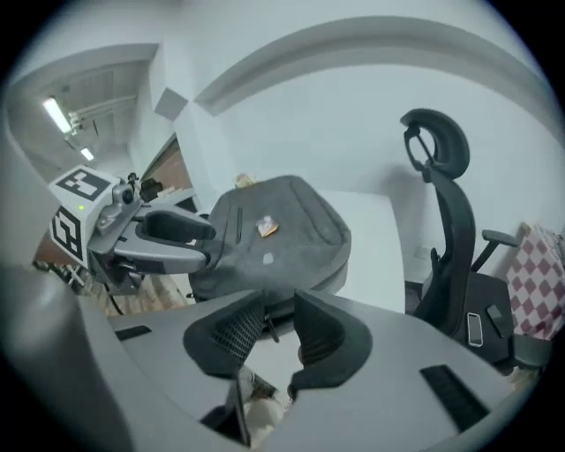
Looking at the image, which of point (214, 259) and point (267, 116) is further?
point (267, 116)

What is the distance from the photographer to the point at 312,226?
0.892ft

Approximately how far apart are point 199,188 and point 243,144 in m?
0.59

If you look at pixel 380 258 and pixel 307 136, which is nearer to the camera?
pixel 380 258

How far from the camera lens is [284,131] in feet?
2.22

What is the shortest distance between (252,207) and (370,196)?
0.44 meters

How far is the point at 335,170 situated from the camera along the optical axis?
2.163ft

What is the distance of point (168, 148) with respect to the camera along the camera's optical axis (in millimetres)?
1425

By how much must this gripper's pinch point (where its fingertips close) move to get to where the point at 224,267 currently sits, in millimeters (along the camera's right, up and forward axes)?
(-93, -25, 111)

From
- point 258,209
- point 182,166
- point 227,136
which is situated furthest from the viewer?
point 182,166

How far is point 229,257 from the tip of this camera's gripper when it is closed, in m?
0.17

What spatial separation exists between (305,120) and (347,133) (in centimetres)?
22.9

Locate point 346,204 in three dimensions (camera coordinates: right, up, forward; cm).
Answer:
(22.3, 6.7, 43.1)

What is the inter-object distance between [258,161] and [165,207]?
32.64 inches

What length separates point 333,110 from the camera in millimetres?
499

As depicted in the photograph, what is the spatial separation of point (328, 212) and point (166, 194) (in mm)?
2179

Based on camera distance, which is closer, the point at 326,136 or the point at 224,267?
the point at 224,267

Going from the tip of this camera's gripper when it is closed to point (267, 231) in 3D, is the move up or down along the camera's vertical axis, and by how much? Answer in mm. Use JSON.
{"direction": "up", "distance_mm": 35}

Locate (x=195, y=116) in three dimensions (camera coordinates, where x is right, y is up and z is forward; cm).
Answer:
(-63.2, 78.3, 71.8)

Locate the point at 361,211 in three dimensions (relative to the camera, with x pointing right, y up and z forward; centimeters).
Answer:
(24.6, 3.8, 37.5)

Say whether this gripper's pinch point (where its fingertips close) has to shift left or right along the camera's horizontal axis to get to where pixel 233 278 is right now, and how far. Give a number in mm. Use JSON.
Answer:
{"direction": "left", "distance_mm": 69}

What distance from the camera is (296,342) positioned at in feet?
0.45

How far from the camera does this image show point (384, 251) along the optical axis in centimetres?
23.3

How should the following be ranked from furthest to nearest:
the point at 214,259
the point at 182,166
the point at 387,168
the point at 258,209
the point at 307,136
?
1. the point at 182,166
2. the point at 307,136
3. the point at 387,168
4. the point at 258,209
5. the point at 214,259

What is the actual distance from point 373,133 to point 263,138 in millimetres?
623

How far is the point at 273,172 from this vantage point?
861 millimetres

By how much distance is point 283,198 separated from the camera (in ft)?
1.22
